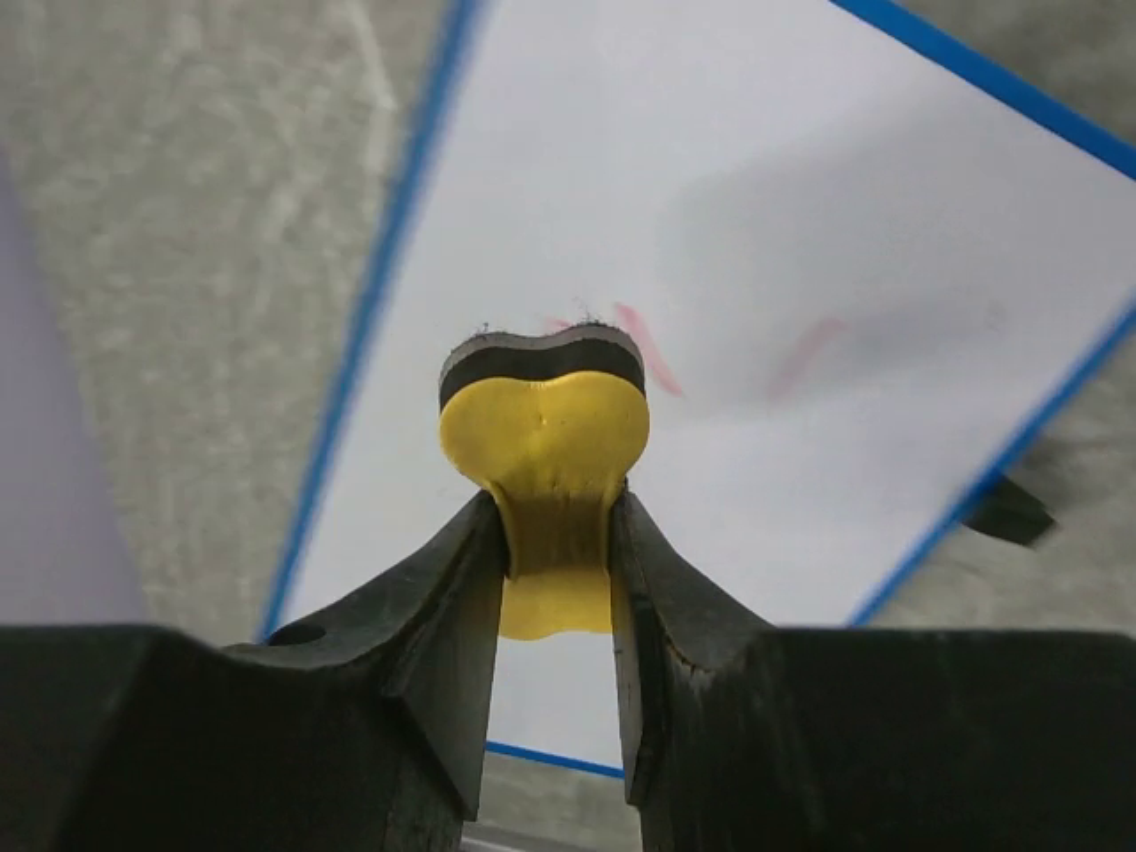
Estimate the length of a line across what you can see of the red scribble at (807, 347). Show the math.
Physical size: about 3.1 cm
Edge pixels: (767, 394), (834, 318)
Size in the image = sqrt((834 - 767)^2 + (394 - 318)^2) = 101 px
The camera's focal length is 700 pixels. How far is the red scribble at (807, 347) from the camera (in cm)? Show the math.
Distance from the camera = focal length * physical size / size in the image = 700 * 3.1 / 101 = 21.5 cm
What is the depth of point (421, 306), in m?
0.201
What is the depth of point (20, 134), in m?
0.602
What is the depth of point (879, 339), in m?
0.219
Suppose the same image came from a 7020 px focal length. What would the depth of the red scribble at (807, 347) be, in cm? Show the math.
Distance from the camera = focal length * physical size / size in the image = 7020 * 3.1 / 101 = 215.5 cm
